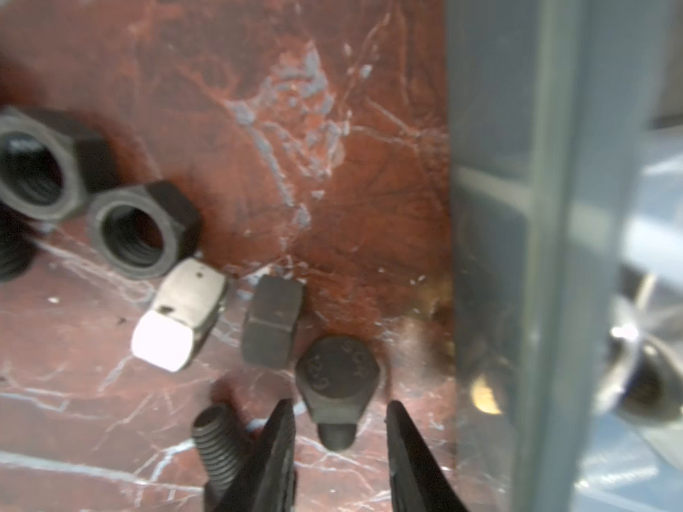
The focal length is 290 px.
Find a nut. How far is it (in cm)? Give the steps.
Location: (31, 157)
Edges: (17, 211), (72, 118)
Apparent size = √((72 − 17)² + (211 − 118)²) = 108 px
True size ≈ 2.3 cm
Distance from the camera = focal length × true size ÷ apparent size = 290 × 2.3 ÷ 108 = 6.2 cm
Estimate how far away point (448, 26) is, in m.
0.062
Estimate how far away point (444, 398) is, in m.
0.101
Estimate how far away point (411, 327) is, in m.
0.090
